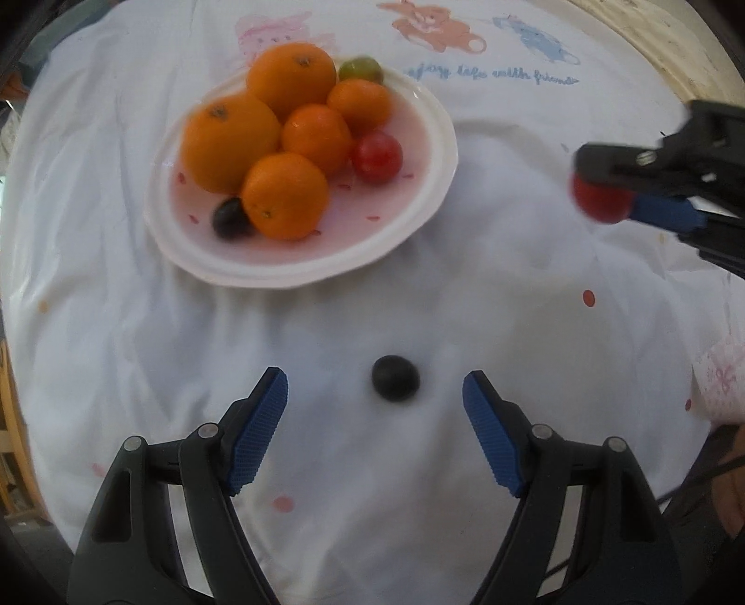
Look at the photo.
Let's figure out how wide the small dark grape seen at 395,378 is.
[a] 0.106m
[b] 0.050m
[c] 0.024m
[c] 0.024m
Of the white plate seen at 433,140 and the small dark grape seen at 395,378, which sits deeper in the scene?
[a] the white plate
[b] the small dark grape
[a] the white plate
Tell me how far it is between the white cloth seen at 489,261 and the small dark grape seen at 395,378.
[a] 0.027m
[b] 0.082m
[c] 0.047m
[d] 0.143m
[b] 0.082m
